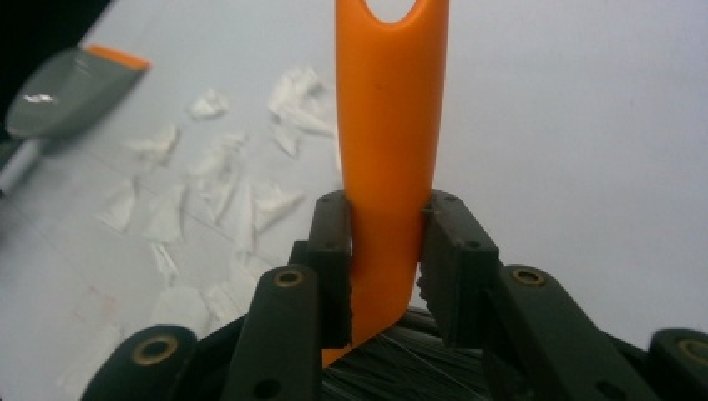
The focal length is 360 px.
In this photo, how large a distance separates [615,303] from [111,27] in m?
0.639

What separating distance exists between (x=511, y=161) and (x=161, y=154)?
298mm

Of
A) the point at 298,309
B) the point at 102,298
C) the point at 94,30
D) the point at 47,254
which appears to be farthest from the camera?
the point at 94,30

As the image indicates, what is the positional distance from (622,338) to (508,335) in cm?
12.4

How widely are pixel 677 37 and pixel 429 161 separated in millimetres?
193

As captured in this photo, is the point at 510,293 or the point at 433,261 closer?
the point at 510,293

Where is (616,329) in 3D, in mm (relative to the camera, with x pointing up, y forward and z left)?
(-54, 151, -110)

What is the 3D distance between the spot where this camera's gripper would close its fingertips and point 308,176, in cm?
14.6

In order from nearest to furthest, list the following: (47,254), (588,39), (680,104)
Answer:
(680,104) < (588,39) < (47,254)

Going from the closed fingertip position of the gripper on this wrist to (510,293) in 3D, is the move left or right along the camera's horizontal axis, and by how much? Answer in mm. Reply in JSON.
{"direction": "right", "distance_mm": 20}

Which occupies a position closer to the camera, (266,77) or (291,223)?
(291,223)

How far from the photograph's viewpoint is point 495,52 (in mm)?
229

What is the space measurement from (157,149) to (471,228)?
33.6 cm

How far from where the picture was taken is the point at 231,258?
249 mm

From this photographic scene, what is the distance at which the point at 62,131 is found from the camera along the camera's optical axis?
1.306 feet

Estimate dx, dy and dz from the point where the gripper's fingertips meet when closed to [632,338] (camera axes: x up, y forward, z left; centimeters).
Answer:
(-5.0, 3.5, -10.5)

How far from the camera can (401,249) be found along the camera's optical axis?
0.098 metres

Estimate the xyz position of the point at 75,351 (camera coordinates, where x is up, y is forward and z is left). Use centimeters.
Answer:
(-11.7, 27.7, 21.3)

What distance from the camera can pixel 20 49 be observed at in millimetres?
558

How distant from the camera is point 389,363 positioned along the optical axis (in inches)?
6.84

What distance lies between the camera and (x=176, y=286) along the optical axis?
0.855ft

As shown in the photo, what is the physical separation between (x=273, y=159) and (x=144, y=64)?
10.40 inches

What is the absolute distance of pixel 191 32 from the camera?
1.332 ft

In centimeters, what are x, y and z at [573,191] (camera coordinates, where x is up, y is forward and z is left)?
(0.4, 17.8, -10.9)

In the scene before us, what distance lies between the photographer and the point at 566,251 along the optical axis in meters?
0.169

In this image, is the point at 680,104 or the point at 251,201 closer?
the point at 680,104

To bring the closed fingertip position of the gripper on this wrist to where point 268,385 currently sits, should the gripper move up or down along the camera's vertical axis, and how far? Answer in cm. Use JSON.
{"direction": "down", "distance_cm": 1.8}
